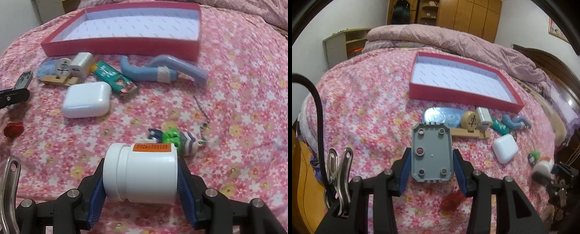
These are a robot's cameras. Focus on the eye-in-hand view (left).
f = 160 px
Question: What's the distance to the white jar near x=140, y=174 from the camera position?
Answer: From where the picture was taken, the white jar near x=140, y=174 is about 8.6 cm away.

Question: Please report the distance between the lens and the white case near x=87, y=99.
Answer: The z-distance from the camera to the white case near x=87, y=99 is 16.2 cm.

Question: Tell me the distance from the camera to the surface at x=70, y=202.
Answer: In camera coordinates, the surface at x=70, y=202 has a depth of 6.5 cm.

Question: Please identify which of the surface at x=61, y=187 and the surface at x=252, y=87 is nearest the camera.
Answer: Between the surface at x=252, y=87 and the surface at x=61, y=187, the nearer to the camera turns out to be the surface at x=61, y=187.

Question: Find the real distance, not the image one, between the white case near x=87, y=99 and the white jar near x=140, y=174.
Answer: The straight-line distance between the white case near x=87, y=99 and the white jar near x=140, y=174 is 10.7 cm.

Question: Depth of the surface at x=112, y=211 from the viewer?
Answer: The depth of the surface at x=112, y=211 is 11.1 cm.

